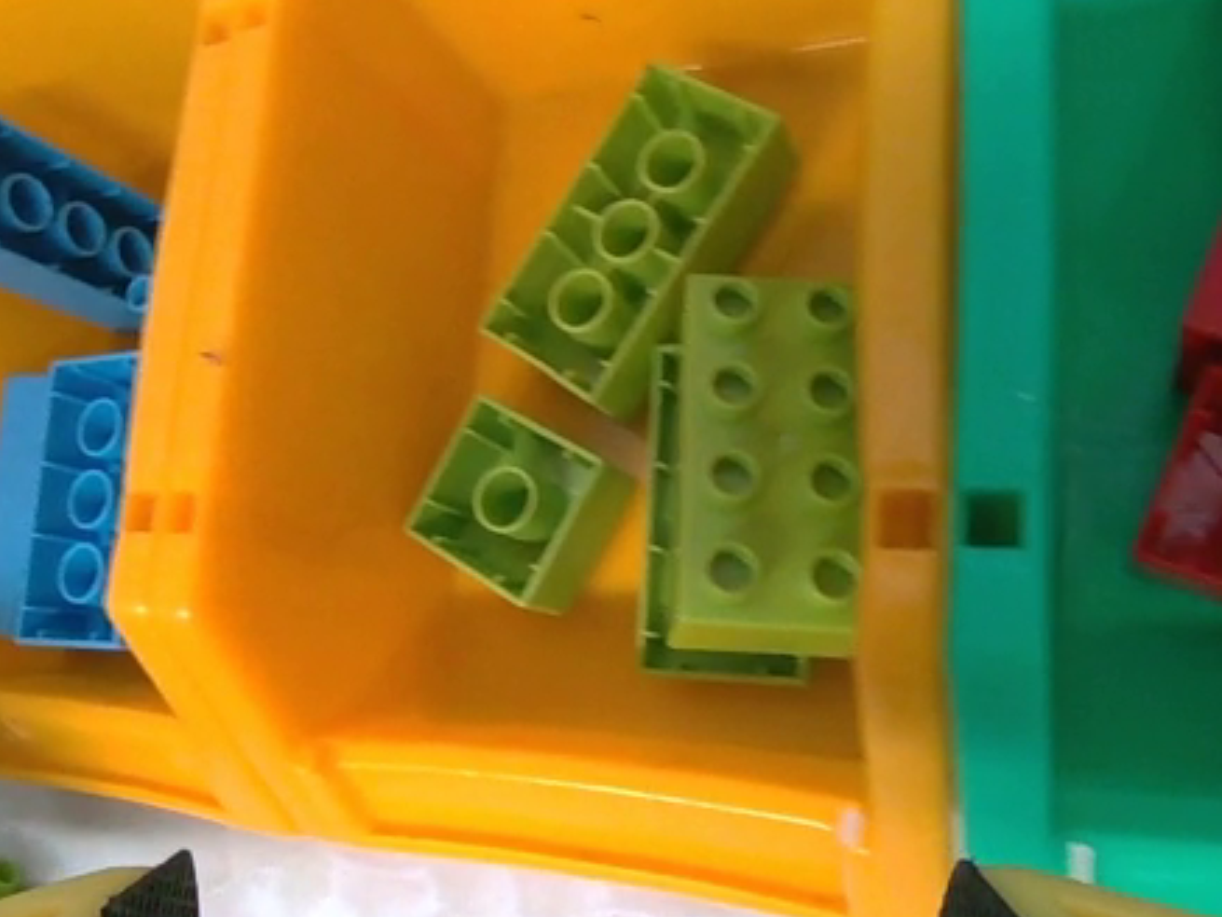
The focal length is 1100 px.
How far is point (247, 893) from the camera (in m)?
0.254
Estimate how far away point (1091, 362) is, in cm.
19.2
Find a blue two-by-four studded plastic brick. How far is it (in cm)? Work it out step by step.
Location: (12, 213)
Opposite edges: (10, 288), (63, 155)
Size in the image = √((63 - 10)² + (288 - 155)²) = 143 px
Actual size ≈ 3.5 cm
Depth = focal length × actual size / size in the image = 1100 × 3.5 / 143 = 26.9 cm
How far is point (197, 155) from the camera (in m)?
0.191
